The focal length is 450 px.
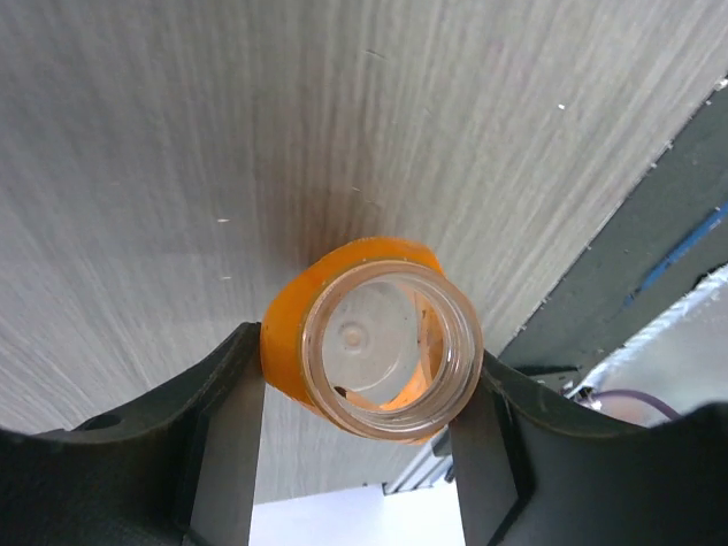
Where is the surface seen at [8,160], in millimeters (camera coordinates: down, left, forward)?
(-32, 101, 128)

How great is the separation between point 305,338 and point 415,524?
0.645 m

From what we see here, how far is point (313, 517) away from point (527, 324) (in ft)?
1.604

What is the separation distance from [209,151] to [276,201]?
0.030 metres

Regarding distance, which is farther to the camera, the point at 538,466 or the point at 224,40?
the point at 224,40

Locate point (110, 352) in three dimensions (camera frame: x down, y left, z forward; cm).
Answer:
(3.9, 12.3, 21.9)

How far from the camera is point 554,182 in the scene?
181mm

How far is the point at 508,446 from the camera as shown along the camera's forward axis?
0.080m

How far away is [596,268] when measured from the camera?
9.55 inches

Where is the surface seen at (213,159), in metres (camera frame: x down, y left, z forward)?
(-0.036, 0.047, 0.141)

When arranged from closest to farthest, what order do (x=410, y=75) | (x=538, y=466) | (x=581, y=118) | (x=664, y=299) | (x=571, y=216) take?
1. (x=538, y=466)
2. (x=410, y=75)
3. (x=581, y=118)
4. (x=571, y=216)
5. (x=664, y=299)

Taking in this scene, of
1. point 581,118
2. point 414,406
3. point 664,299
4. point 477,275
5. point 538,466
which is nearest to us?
point 538,466

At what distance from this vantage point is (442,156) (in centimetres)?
15.9

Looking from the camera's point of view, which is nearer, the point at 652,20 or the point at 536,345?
the point at 652,20

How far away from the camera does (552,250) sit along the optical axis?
0.222 m

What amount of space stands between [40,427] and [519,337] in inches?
11.95

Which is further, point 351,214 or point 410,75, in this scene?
point 351,214

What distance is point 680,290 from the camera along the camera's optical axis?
28.6cm

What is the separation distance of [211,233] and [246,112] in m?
0.053

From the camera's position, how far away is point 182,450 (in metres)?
0.072

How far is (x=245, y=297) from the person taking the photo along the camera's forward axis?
20.4 cm

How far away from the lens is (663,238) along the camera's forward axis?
9.11 inches

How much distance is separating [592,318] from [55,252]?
0.980 ft
